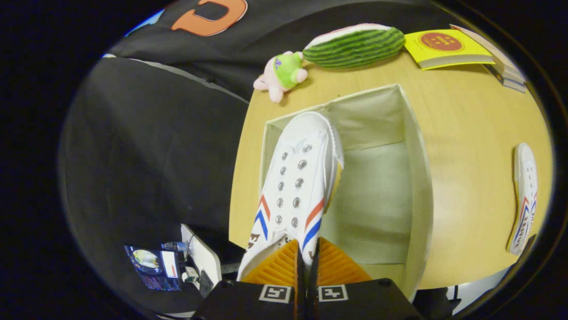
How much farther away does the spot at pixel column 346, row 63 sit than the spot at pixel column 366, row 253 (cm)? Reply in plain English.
Depth difference is 12.4cm.

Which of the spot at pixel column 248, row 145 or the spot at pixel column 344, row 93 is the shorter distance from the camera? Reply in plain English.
The spot at pixel column 344, row 93, I think.

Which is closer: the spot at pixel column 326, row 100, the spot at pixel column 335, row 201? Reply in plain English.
It looks like the spot at pixel column 335, row 201 is nearer.

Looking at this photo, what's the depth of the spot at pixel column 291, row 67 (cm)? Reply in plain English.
Close to 40.5cm.

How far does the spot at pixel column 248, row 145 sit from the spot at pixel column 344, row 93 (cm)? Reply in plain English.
Just about 35.4cm.

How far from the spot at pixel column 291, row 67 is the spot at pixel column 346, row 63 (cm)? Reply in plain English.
Around 15.2cm, point to point.

